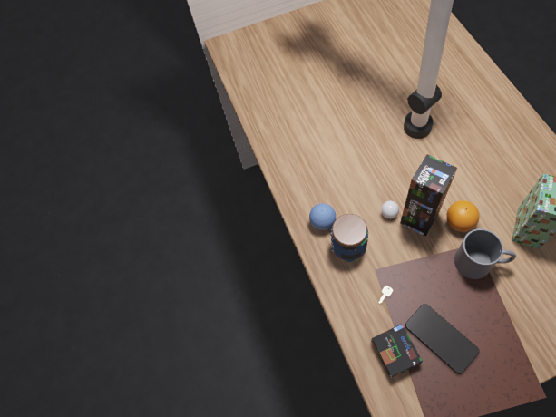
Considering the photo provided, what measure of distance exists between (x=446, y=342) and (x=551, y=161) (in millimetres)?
553

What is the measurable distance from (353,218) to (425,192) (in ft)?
0.56

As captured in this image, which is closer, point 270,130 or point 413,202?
point 413,202

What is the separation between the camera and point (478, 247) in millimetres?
1063

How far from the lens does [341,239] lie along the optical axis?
1.02 m

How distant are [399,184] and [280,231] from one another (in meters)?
0.87

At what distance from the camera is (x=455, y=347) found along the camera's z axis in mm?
965

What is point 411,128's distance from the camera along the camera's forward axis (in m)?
1.21

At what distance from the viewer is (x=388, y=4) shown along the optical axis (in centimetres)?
147.4

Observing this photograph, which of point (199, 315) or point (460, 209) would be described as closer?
point (460, 209)

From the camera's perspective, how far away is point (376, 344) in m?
0.97

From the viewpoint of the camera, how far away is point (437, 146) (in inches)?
47.66

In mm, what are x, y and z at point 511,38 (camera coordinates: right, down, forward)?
(1188, -866, 2328)

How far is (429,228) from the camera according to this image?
107.6 centimetres

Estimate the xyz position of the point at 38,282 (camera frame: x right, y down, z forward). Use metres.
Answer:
(-0.979, 0.304, 1.996)

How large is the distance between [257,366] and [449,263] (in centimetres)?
93.7

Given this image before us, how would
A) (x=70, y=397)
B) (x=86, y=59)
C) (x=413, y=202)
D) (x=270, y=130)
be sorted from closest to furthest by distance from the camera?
(x=413, y=202) < (x=270, y=130) < (x=70, y=397) < (x=86, y=59)

